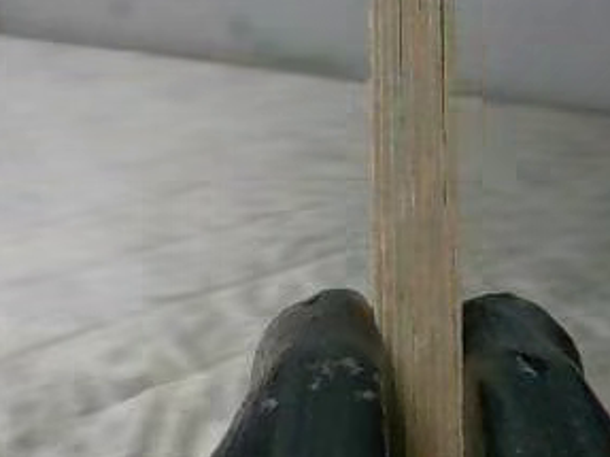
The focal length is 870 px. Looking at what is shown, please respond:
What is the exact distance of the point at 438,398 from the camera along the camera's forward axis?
0.239 feet

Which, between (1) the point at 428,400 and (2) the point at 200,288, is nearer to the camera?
(1) the point at 428,400

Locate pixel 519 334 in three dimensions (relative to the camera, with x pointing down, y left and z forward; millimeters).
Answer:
(10, -20, 79)

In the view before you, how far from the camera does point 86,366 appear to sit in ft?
2.25

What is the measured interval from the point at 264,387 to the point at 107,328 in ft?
2.24

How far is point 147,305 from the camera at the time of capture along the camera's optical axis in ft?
2.52

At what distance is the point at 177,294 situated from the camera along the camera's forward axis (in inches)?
30.91

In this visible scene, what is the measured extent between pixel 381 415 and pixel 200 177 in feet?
3.07

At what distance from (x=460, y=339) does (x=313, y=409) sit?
0.054 ft

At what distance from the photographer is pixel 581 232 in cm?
95.4

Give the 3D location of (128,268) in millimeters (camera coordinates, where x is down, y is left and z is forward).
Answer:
(38, 164, 818)

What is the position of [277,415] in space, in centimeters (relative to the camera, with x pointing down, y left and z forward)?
(1.5, 0.2, 6.8)

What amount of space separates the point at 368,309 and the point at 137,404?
23.41 inches

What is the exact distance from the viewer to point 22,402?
644 millimetres

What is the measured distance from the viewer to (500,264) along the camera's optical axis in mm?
883

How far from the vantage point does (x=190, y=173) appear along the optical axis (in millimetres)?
1001

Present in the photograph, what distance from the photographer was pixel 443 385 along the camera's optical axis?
0.241ft
